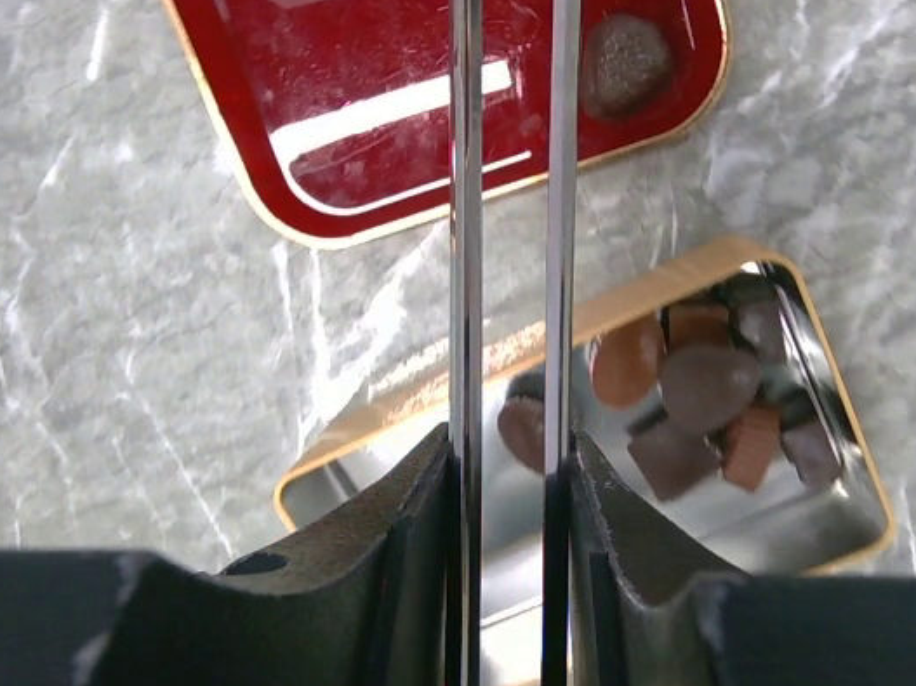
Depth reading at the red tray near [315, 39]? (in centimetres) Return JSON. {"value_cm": 23.2}
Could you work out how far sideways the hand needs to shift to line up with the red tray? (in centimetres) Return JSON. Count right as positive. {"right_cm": -7.5}
